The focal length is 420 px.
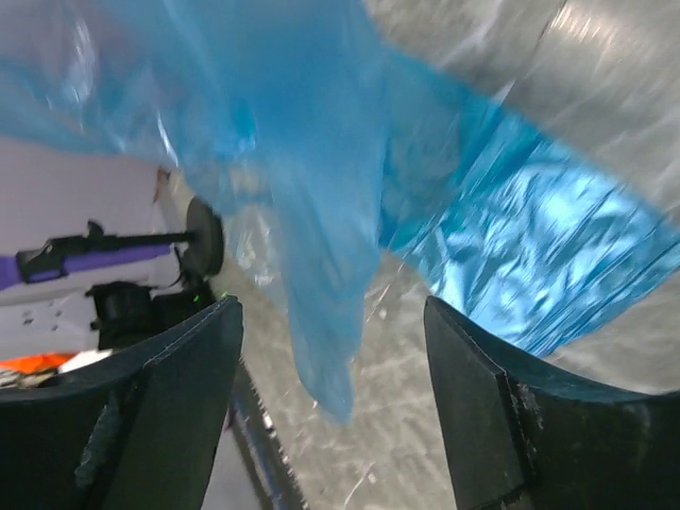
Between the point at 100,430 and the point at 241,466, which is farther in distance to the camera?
the point at 241,466

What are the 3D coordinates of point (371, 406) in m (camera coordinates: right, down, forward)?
(0.019, 0.123, 0.334)

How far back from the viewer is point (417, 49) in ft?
0.859

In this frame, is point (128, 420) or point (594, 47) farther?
point (594, 47)

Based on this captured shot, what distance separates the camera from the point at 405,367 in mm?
298

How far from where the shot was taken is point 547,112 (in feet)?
0.662

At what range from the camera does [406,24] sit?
0.268 meters

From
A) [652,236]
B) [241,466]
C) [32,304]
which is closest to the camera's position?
[652,236]

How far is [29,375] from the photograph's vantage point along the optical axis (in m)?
0.703

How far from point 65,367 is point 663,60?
34.29 inches

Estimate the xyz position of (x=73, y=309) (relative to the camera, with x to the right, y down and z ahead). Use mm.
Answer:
(-332, 69, 502)

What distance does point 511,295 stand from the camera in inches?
8.89

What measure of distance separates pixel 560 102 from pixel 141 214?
0.796 metres

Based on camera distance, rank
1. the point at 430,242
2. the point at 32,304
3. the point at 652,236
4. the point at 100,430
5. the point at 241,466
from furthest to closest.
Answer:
the point at 241,466
the point at 32,304
the point at 430,242
the point at 652,236
the point at 100,430

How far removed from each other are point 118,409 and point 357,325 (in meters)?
0.269

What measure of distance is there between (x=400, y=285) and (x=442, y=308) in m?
0.168

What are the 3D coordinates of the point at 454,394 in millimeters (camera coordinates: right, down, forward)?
(27, 36, 107)

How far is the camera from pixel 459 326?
110 mm

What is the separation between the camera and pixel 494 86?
223mm

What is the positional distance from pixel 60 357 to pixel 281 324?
0.516 metres

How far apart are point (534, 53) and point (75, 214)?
0.791 m

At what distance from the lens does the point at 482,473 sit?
8.3 cm

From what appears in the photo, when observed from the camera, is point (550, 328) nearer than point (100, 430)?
No
